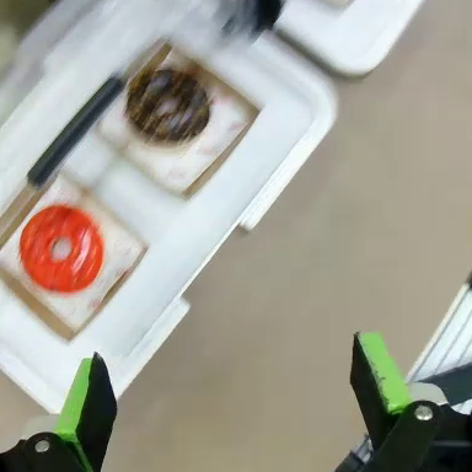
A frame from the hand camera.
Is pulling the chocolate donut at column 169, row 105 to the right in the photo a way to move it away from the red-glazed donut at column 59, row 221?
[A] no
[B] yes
B
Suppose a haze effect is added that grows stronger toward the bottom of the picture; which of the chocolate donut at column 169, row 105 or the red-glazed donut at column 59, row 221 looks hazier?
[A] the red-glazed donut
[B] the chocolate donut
A
